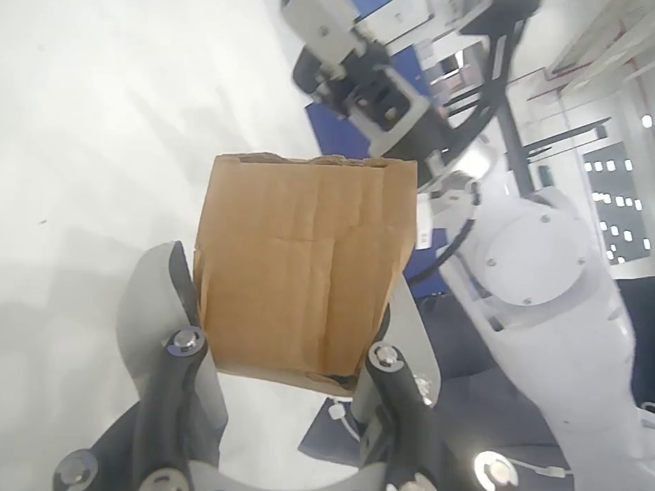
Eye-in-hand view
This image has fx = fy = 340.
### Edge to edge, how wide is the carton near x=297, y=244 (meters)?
~0.069 m

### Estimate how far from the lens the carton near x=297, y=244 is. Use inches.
~4.4 in

